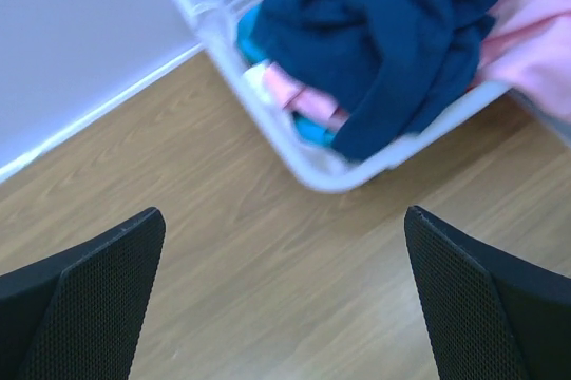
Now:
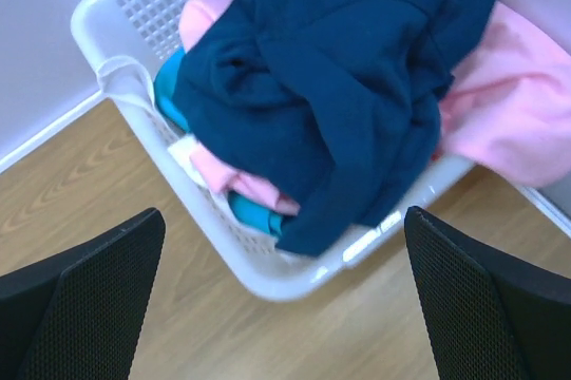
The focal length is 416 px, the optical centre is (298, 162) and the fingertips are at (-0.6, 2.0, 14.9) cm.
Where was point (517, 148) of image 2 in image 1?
[552, 75]
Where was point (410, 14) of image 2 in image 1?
out of view
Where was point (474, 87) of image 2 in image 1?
[514, 28]
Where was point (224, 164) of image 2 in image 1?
[290, 80]
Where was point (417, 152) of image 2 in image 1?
[457, 73]
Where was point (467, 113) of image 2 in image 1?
[506, 48]
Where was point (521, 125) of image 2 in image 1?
[557, 53]
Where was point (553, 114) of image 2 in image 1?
out of view
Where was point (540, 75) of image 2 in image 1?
out of view
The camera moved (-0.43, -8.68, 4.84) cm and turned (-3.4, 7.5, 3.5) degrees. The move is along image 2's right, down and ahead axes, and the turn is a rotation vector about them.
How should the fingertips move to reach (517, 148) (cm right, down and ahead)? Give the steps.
Same point in image 1: (552, 75)
Lens distortion: small
Without the rotation = (552, 75) rotated by (3.4, -7.5, -3.5) degrees = (479, 43)
Disparity in y = 43 - 148 = -105 px
Pixels from centre = 43 - 162 = -119 px
Depth = (focal length * move down - pixels from centre * move ahead) / disparity = (416 * (-8.68) - (-119) * 4.84) / (-105) = (-3610.88 - (-575.96)) / (-105) = -3034.92 / (-105) = 28.9 cm
Right of the camera ≈ 15.4 cm
Down from the camera ≈ -1.0 cm
Offset = (right, down, depth) - fingertips = (15.4, -1.0, 28.9) - (-0.6, 2.0, 14.9) = (16.0, -3.0, 14.0) cm
Between the fingers? no
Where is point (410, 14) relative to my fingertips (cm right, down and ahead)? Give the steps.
Same point in image 1: out of view, so can't triangulate
Depth ≈ 24.3 cm
Right of the camera = (x - centre x) * depth / focal length = (410 - 298) * 24.3 / 416 = 6.5 cm
Down from the camera = (y - centre y) * depth / focal length = (14 - 162) * 24.3 / 416 = -8.6 cm
Offset = (right, down, depth) - fingertips = (6.5, -8.6, 24.3) - (-0.6, 2.0, 14.9) = (7.1, -10.6, 9.4) cm
Between the fingers? no
